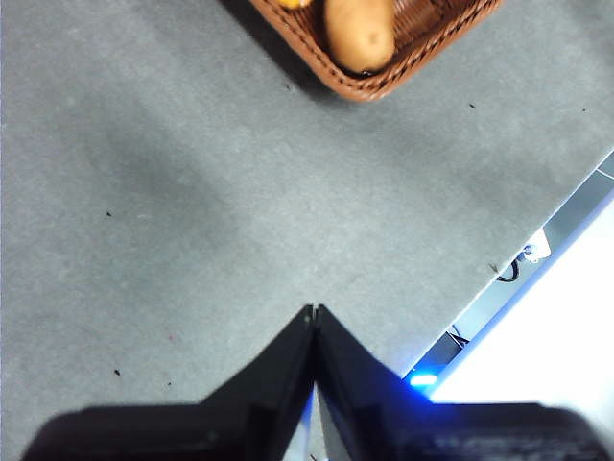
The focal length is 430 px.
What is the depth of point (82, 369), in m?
0.318
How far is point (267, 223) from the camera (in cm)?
36.8
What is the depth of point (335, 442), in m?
0.094
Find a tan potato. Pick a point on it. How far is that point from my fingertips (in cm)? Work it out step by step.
Where the fingertips would meet: pixel (313, 319), depth: about 13.3 cm
Tan potato: pixel (360, 33), depth: about 36.8 cm
Forward = object depth - fingertip depth = 36.8 - 13.3 = 23.5 cm
Right of the fingertips: about 3.9 cm
Down from the fingertips: about -19.3 cm
Distance = sqrt(forward^2 + right^2 + down^2) = sqrt(23.5^2 + 3.9^2 + (-19.3)^2) = 30.7 cm
